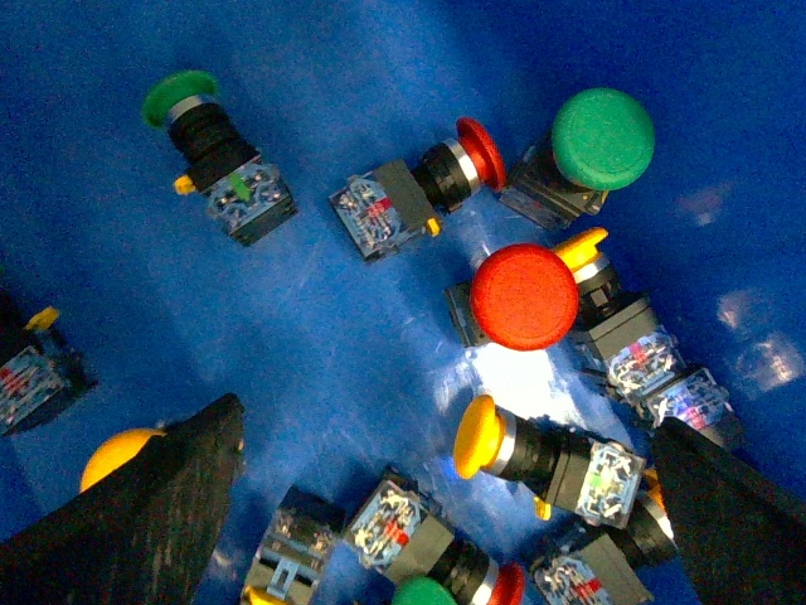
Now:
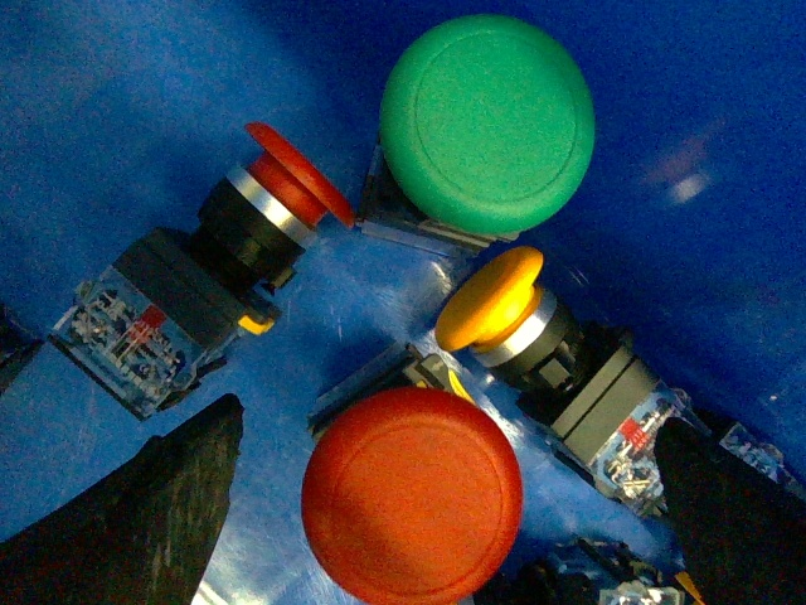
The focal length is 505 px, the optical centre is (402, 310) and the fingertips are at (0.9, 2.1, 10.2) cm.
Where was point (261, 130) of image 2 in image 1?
[470, 121]
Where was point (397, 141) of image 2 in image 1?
[559, 135]
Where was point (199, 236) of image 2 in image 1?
[420, 169]
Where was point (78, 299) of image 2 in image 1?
[348, 184]
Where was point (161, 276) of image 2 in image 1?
[396, 183]
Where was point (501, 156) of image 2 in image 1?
[607, 152]
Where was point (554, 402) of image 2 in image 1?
[594, 318]
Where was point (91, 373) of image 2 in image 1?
[342, 225]
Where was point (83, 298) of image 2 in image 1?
[351, 184]
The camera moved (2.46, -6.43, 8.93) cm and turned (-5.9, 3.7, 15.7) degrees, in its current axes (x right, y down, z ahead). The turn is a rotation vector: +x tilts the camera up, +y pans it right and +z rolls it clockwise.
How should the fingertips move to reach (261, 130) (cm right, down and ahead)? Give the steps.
Match in image 1: (470, 121)
Lens distortion: small
With the camera's turn undone = (470, 121) rotated by (5.9, -3.7, -15.7) degrees = (377, 53)
Disparity in x = 377 − 261 = 116 px
Pixels from centre = 377 − 402 = -25 px
Depth = (focal length × move right − pixels from centre × move ahead) / disparity = (505 × 2.46 − (-25) × 8.93) / 116 = (1242.3 − (-223.25)) / 116 = 1465.55 / 116 = 12.6 cm
Right of the camera = (x − centre x) × depth / focal length = (261 − 402) × 12.6 / 505 = -3.5 cm
Down from the camera = (y − centre y) × depth / focal length = (130 − 310) × 12.6 / 505 = -4.5 cm
Offset = (right, down, depth) − fingertips = (-3.5, -4.5, 12.6) − (0.9, 2.1, 10.2) = (-4.4, -6.6, 2.4) cm
Would the fingertips close on that exact spot? no
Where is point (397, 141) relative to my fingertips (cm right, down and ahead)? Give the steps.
Match in image 1: (559, 135)
Lens distortion: small
With the camera's turn undone = (559, 135) rotated by (5.9, -3.7, -15.7) degrees = (469, 45)
Disparity in y = 45 − 141 = -96 px
Pixels from centre = 45 − 310 = -265 px
Depth = (focal length × move down − pixels from centre × move ahead) / disparity = (505 × (-6.43) − (-265) × 8.93) / (-96) = (-3247.15 − (-2366.45)) / (-96) = -880.7 / (-96) = 9.2 cm
Right of the camera = (x − centre x) × depth / focal length = (397 − 402) × 9.2 / 505 = -0.1 cm
Down from the camera = (y − centre y) × depth / focal length = (141 − 310) × 9.2 / 505 = -3.1 cm
Offset = (right, down, depth) − fingertips = (-0.1, -3.1, 9.2) − (0.9, 2.1, 10.2) = (-1.0, -5.2, -1.0) cm
Would the fingertips close on that exact spot? no
